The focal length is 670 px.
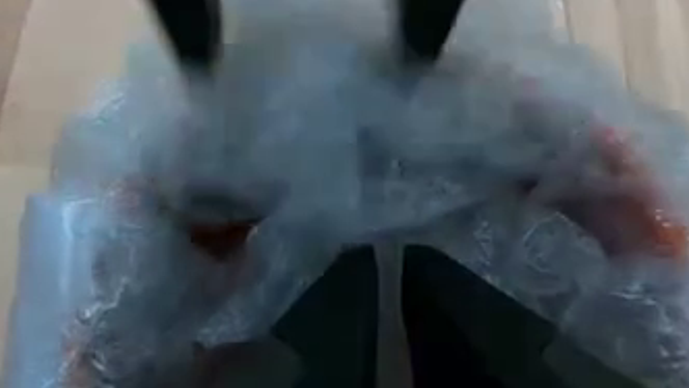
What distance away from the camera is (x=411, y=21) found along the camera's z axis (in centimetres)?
10.5

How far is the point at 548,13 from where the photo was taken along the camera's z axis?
9.33 inches

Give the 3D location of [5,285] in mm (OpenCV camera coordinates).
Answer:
(-101, 27, 197)

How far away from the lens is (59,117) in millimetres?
217

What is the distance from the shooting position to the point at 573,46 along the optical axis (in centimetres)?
23.3

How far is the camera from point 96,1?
0.233 metres

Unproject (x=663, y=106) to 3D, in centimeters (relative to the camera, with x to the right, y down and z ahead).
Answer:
(10.7, -2.9, 22.6)

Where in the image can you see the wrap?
[625, 202]

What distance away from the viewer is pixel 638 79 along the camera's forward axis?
9.01 inches

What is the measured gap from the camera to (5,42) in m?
0.227

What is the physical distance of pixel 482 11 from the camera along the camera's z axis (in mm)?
237
